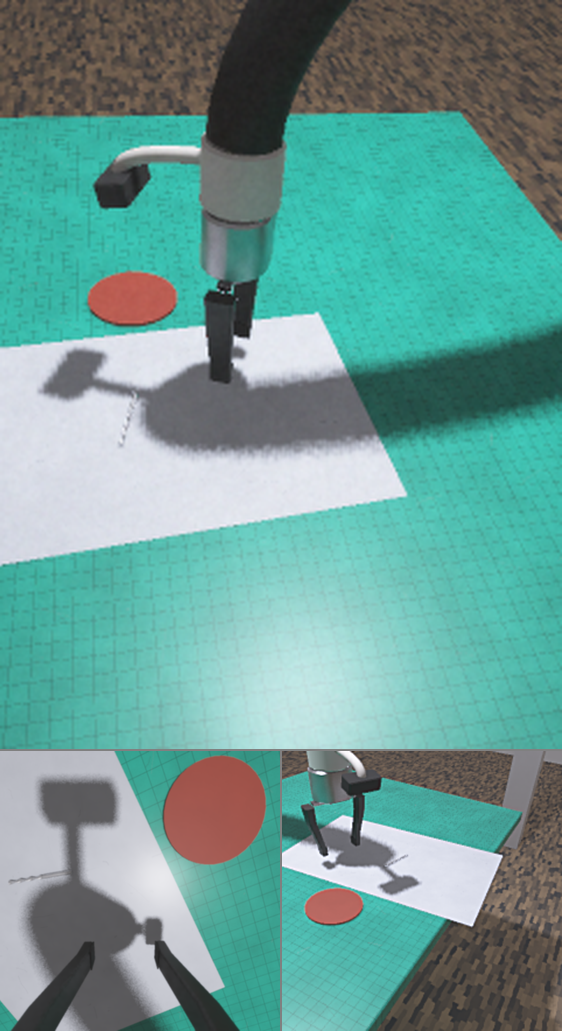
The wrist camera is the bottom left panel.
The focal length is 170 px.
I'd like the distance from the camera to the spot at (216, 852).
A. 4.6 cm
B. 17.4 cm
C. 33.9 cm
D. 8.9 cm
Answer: B
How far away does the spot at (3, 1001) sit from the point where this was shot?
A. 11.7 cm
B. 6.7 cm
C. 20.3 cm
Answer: C
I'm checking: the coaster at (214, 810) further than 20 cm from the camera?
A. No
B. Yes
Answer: A
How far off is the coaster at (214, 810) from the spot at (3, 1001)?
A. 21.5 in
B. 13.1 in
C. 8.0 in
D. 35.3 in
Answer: B
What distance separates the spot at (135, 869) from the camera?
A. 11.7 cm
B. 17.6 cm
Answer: B
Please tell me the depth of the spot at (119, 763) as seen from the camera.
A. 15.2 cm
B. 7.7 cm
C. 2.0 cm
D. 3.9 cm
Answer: A
